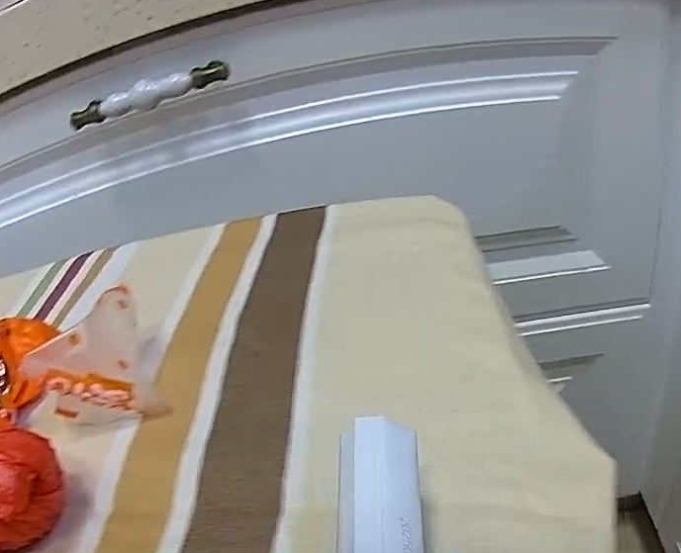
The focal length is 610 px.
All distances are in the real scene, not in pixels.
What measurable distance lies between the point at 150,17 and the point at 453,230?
0.253 m

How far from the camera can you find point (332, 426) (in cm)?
19.4

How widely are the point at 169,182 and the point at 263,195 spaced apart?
0.242ft

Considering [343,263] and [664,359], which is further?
[664,359]

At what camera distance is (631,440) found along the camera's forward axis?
634 millimetres

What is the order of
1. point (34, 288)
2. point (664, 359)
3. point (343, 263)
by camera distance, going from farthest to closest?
point (664, 359) → point (34, 288) → point (343, 263)

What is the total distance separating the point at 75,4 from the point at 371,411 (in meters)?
0.349

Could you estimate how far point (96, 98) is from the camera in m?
0.412

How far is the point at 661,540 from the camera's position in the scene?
2.030 feet

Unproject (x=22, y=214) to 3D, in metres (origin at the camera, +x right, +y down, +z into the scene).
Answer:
(-0.262, -0.066, 0.459)

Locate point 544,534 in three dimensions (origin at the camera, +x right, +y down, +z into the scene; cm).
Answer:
(5.5, 6.7, 14.4)

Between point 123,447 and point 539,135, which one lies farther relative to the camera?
point 539,135

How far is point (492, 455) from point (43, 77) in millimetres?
405

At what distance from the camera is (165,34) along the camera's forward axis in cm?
39.3

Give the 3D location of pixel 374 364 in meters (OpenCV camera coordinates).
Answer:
(0.012, 0.032, 0.218)

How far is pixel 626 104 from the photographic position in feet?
1.438

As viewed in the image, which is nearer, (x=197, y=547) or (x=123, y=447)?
(x=197, y=547)

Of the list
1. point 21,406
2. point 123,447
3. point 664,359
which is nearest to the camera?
point 123,447

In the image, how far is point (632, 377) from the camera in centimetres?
58.4

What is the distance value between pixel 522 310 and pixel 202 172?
0.302 metres

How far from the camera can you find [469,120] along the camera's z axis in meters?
0.446

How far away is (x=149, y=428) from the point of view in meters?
0.212

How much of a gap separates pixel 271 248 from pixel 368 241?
0.170 ft
